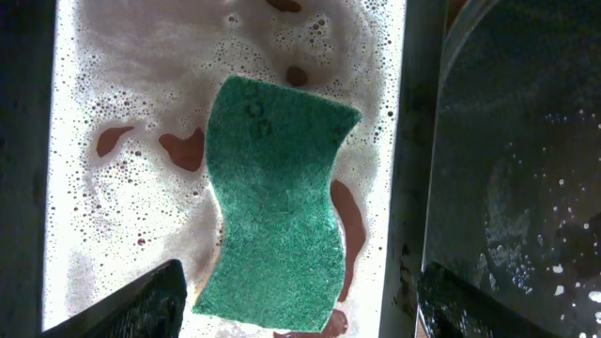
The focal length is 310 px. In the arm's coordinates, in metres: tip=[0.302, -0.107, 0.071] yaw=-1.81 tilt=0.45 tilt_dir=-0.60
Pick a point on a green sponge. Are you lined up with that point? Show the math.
Green sponge: pixel (277, 216)
Where the gripper would land: (283, 236)
Gap right in the picture ≈ -0.004 m
Gap up in the picture ≈ 0.010 m
Picture right, in the arm's axes = (cos(yaw), sin(yaw)) = (cos(-1.81), sin(-1.81)) = (-0.237, -0.972)
Picture up, in the arm's axes = (-sin(yaw), cos(yaw)) = (0.972, -0.237)
Move = gap right · picture right + gap up · picture up = -0.004 · (-0.237, -0.972) + 0.010 · (0.972, -0.237) = (0.011, 0.002) m
New position = tip + move = (0.302, -0.107) + (0.011, 0.002) = (0.313, -0.105) m
Length of the move = √(0.011² + 0.002²) = 0.011 m
Lined up (within 0.02 m)? 0.011 < 0.02, so yes
